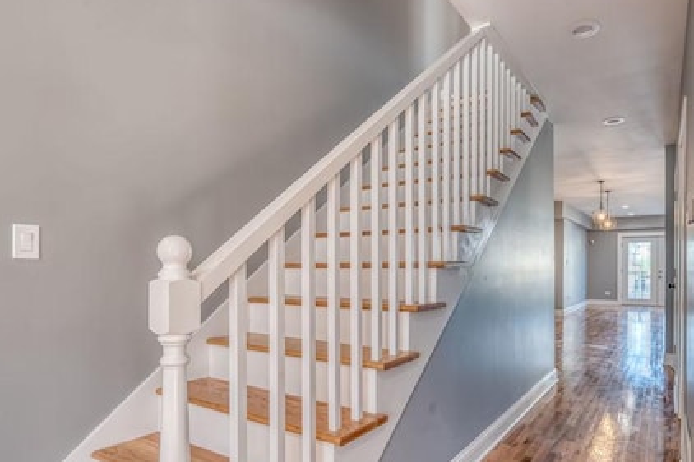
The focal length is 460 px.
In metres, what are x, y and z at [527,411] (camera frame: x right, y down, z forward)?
(1.35, 1.35, 3.22)

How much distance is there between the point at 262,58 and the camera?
2508 millimetres

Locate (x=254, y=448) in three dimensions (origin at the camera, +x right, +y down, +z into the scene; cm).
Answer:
(-32, 76, 156)

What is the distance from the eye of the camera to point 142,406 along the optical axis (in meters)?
1.91

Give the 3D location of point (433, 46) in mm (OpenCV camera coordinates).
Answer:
(751, -1546, 4014)

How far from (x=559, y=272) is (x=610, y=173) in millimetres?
4613

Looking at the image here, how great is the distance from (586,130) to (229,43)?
11.4 ft

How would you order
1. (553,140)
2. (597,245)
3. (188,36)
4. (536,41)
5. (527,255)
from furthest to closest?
(597,245) > (553,140) > (527,255) > (536,41) > (188,36)

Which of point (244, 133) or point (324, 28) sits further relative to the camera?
point (324, 28)

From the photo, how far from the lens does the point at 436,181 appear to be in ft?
6.95

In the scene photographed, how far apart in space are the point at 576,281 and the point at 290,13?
11499 mm

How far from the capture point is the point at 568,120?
406 centimetres

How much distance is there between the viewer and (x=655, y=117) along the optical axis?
3882 millimetres

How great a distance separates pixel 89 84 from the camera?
188cm

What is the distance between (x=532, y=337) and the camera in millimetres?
3458

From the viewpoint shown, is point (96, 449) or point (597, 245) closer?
point (96, 449)

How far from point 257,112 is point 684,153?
98.7 inches

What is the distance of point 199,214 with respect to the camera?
2.17 m

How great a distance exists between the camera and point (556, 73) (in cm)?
316

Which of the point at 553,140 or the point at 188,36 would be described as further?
the point at 553,140

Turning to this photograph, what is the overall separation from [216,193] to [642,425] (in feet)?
10.4

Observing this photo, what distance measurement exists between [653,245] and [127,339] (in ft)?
43.3

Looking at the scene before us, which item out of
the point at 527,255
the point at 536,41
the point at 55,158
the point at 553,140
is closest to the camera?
the point at 55,158
